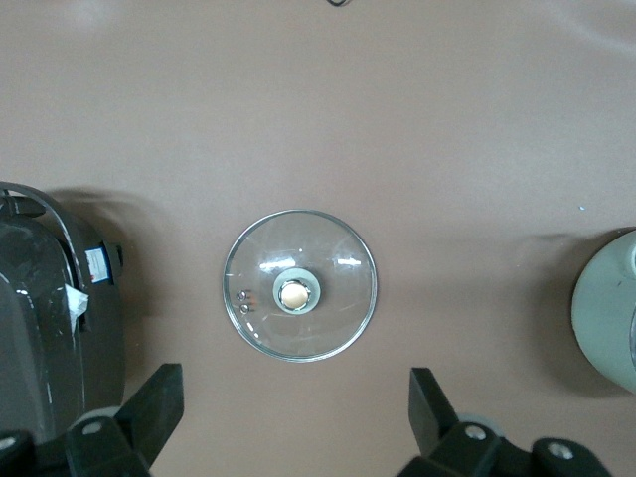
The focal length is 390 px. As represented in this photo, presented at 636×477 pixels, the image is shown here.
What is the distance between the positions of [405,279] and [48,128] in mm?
606

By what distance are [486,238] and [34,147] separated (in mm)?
717

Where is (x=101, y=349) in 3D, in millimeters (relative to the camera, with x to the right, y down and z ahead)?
(-294, 143, 512)

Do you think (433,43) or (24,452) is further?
(433,43)

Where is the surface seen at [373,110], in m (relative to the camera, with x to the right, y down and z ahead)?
(0.078, -0.198, 0.577)

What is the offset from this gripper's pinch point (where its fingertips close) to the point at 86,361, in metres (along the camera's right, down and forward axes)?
(-0.284, 0.087, 0.316)

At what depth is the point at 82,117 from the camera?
1.946ft

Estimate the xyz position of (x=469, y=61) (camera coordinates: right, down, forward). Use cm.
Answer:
(22.0, -26.9, 56.5)

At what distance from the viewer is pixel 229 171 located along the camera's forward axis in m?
0.593

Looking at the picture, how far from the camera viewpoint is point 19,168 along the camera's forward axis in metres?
0.603

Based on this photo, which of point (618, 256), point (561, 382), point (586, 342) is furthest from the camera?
point (561, 382)

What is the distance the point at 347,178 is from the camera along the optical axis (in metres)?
0.587

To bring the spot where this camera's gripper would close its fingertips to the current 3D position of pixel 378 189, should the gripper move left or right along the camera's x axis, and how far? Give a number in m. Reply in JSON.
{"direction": "right", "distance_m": 0.097}

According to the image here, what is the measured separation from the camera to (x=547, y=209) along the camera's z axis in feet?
1.901

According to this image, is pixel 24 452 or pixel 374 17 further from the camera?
pixel 374 17

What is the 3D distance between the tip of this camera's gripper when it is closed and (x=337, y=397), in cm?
49.2

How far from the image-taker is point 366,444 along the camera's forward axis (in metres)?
0.623

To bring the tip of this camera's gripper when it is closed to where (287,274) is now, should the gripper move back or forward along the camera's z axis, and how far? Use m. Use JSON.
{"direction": "forward", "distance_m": 0.415}

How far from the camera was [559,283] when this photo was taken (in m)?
0.588

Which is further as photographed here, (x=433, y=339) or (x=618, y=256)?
(x=433, y=339)

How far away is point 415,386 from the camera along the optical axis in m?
0.141

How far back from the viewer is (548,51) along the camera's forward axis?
56.0 cm

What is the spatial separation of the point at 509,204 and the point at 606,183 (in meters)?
0.147

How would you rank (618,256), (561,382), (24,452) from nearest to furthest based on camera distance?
(24,452), (618,256), (561,382)

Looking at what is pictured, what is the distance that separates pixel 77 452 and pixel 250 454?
61.8 centimetres

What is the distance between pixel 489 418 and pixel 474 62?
552mm

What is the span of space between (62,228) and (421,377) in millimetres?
483
